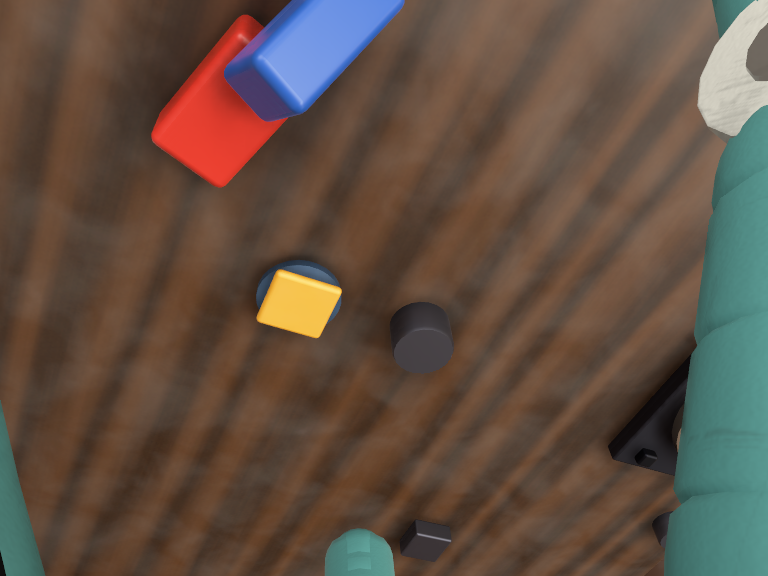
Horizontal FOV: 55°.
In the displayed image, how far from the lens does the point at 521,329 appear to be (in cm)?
47.2

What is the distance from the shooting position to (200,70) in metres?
0.334

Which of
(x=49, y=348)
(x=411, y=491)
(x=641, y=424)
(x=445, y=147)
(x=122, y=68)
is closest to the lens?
(x=122, y=68)

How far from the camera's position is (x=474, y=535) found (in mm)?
607

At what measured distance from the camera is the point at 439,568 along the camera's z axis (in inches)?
24.97

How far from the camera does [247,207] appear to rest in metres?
0.404

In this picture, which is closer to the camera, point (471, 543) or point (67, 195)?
point (67, 195)

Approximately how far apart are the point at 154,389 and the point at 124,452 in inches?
2.71

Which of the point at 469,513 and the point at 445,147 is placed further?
the point at 469,513

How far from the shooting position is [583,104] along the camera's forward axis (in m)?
0.379

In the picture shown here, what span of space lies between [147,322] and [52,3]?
0.622 feet

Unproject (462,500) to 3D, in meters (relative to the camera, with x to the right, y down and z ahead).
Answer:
(0.062, 0.167, 0.578)

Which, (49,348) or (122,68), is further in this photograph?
(49,348)

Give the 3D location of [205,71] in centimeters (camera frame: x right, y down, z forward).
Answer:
(-8.0, -9.7, 32.8)

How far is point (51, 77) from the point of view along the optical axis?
35.4 centimetres

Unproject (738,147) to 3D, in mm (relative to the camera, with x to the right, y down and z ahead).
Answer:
(29, -11, 59)

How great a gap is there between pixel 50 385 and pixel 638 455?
0.406 meters

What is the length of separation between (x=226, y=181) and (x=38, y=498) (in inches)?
12.96

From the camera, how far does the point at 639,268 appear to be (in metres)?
0.447

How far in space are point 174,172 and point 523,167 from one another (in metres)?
0.187

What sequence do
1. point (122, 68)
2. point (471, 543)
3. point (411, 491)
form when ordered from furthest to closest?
point (471, 543) > point (411, 491) > point (122, 68)

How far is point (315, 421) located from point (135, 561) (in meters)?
0.221

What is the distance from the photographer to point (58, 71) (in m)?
0.352
